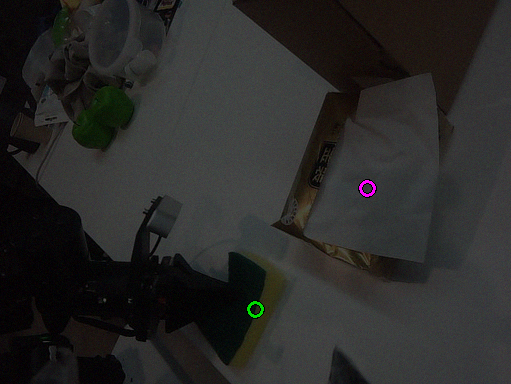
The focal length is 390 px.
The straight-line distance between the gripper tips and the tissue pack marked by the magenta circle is 22.3 centimeters.
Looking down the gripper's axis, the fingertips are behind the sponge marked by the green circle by 22.1 centimeters.
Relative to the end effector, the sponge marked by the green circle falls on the right.
